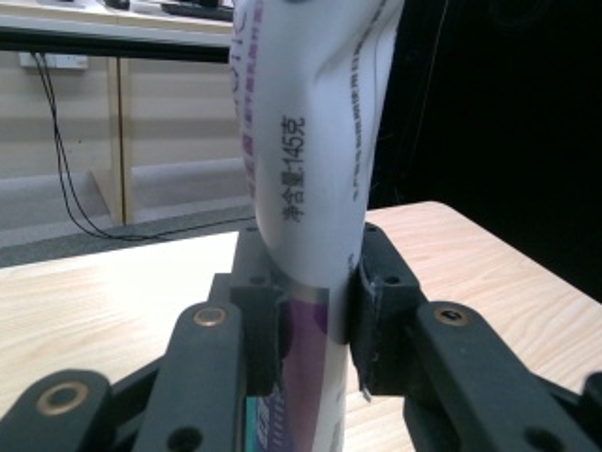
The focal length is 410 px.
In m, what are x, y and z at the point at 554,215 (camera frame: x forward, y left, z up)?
(1.128, -0.666, 0.027)

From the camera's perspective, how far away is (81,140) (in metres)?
1.235

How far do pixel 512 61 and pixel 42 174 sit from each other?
143.2cm

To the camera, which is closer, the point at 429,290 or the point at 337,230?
the point at 337,230

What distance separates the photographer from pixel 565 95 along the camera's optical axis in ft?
3.496

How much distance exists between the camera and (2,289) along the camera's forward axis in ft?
1.085

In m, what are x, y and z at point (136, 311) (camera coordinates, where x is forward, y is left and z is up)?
(0.343, 0.143, -0.074)

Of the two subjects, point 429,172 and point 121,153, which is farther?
point 429,172

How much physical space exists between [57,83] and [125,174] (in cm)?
35.5

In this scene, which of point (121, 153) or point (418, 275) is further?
point (121, 153)

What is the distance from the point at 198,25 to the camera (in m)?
0.930

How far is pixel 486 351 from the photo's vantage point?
0.215 ft

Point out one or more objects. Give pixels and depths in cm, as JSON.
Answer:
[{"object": "tube", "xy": [313, 170], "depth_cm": 7.1}]

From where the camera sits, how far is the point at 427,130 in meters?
1.436

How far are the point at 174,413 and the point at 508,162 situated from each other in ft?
4.342

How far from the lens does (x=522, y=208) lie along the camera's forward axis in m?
1.201

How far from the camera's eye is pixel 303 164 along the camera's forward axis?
0.070 meters

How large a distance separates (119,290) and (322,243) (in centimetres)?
33.2
